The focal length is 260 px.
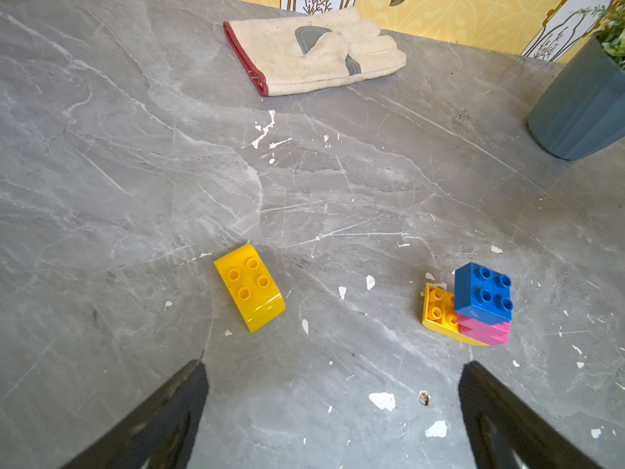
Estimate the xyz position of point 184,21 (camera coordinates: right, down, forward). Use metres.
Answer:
(-0.168, -0.264, 0.349)

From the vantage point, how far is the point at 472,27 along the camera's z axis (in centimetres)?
49.9

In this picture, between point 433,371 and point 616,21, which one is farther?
point 616,21

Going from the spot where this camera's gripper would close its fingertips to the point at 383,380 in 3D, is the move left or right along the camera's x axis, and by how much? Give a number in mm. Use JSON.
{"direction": "right", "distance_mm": 52}

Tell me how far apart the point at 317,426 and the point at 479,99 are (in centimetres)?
49.8

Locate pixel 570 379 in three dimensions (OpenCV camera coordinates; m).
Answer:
(0.254, 0.133, 0.244)

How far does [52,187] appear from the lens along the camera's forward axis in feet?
0.756

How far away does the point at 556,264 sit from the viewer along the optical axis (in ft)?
0.987

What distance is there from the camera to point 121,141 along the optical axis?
25.9 cm

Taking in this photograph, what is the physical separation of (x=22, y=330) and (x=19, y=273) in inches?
1.55

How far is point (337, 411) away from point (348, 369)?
28 mm

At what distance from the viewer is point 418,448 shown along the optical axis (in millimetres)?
200

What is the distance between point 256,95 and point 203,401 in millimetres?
296

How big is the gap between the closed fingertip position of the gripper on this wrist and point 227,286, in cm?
13.0

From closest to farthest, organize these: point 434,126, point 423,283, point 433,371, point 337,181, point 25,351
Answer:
point 25,351
point 433,371
point 423,283
point 337,181
point 434,126

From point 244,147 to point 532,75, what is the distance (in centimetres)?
61.0

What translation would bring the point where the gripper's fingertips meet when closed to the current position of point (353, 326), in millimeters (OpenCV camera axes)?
(30, 27, 132)

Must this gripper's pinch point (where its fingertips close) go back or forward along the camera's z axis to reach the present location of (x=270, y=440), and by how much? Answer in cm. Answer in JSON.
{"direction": "forward", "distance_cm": 9.1}

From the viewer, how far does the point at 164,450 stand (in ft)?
0.281

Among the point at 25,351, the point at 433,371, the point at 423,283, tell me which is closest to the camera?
the point at 25,351

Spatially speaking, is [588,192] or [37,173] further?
[588,192]

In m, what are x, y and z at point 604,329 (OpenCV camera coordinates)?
(0.328, 0.100, 0.276)

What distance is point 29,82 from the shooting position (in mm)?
267

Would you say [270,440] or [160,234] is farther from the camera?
[160,234]

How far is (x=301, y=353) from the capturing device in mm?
212

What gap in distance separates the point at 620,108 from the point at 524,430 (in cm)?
45.7

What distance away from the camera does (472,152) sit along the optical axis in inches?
14.07
